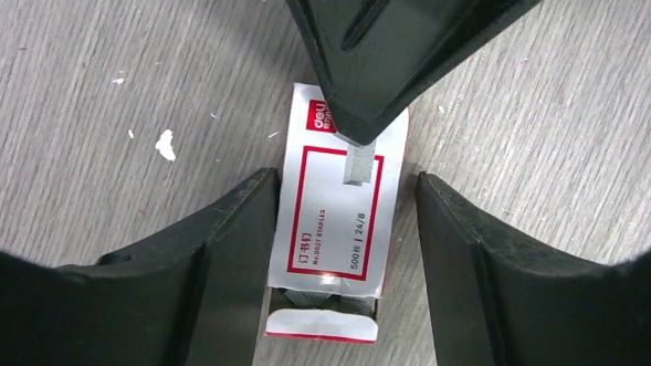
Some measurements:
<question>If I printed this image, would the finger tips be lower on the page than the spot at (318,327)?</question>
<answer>No.</answer>
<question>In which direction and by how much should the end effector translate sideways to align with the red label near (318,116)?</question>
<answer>Left: 0.8 cm.</answer>
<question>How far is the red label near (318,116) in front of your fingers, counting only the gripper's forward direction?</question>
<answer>Approx. 1.0 cm.</answer>
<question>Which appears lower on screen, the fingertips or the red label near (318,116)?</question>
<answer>The fingertips.</answer>
